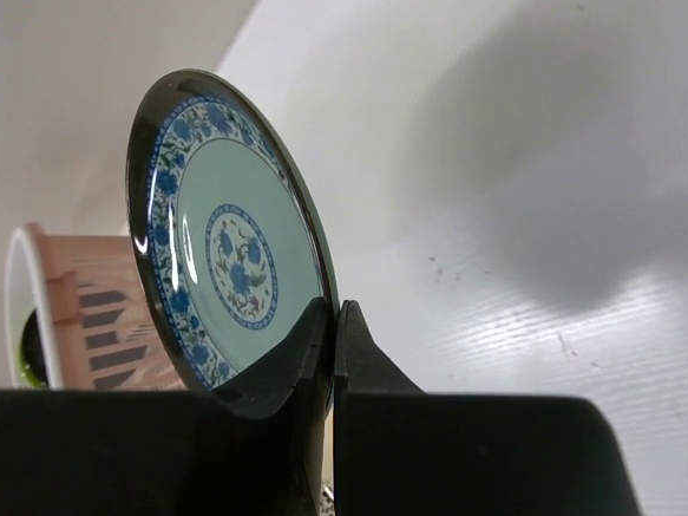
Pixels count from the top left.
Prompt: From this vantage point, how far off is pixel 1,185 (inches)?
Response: The depth is 21.6in.

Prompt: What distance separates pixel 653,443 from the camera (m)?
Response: Close to 0.213m.

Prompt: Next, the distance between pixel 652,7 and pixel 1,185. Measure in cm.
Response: Around 64.5cm, point to point.

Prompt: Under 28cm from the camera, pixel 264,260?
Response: yes

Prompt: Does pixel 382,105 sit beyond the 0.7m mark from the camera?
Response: no

